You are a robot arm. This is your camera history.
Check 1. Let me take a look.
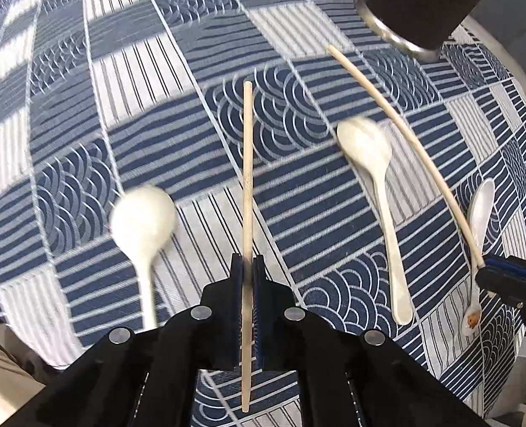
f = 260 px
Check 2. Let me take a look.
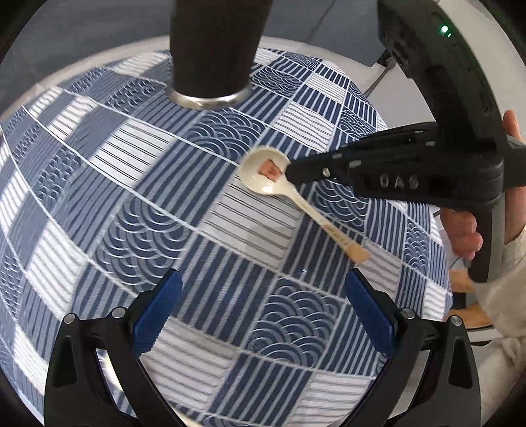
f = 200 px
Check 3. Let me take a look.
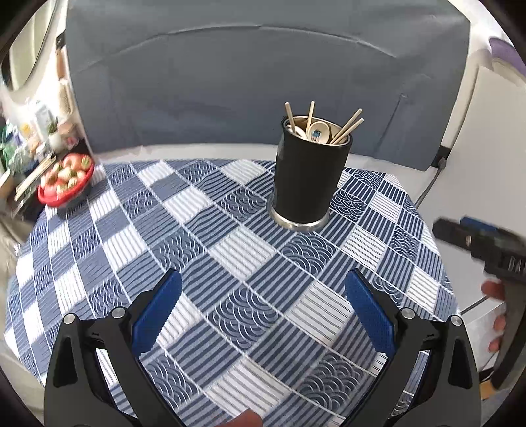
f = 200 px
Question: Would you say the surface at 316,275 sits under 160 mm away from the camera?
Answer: no

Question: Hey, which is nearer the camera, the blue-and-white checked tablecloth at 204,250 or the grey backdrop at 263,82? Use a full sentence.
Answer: Between the blue-and-white checked tablecloth at 204,250 and the grey backdrop at 263,82, the lens is nearest to the blue-and-white checked tablecloth.

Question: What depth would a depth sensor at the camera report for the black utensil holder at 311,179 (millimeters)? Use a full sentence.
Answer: The distance between the camera and the black utensil holder at 311,179 comes out to 280 mm.

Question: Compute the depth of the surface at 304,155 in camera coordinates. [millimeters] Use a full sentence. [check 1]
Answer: The distance between the camera and the surface at 304,155 comes out to 186 mm.

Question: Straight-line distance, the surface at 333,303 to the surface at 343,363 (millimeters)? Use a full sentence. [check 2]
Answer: A string stretched from the surface at 333,303 to the surface at 343,363 would measure 71 mm.

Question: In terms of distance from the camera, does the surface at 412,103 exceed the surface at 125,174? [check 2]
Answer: yes

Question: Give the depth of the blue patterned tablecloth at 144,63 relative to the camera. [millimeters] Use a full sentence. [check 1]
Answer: The camera sees the blue patterned tablecloth at 144,63 at a depth of 178 mm.

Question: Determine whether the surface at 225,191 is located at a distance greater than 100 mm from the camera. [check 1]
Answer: yes

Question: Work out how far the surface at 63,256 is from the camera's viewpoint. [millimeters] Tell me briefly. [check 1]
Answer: The depth at the surface at 63,256 is 147 mm.

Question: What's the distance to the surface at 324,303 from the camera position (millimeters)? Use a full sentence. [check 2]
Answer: The distance from the camera to the surface at 324,303 is 176 mm.

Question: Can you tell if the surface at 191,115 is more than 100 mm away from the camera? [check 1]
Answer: yes

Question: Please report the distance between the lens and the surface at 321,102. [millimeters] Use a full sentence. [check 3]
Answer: Relative to the camera, the surface at 321,102 sits at a depth of 424 mm.

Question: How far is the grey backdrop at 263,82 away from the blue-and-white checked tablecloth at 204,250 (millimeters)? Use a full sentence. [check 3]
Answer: The 3D distance between the grey backdrop at 263,82 and the blue-and-white checked tablecloth at 204,250 comes to 381 mm.

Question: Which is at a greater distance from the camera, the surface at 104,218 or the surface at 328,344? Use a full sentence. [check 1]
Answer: Looking at the surface at 104,218 and the surface at 328,344, the one further back is the surface at 104,218.

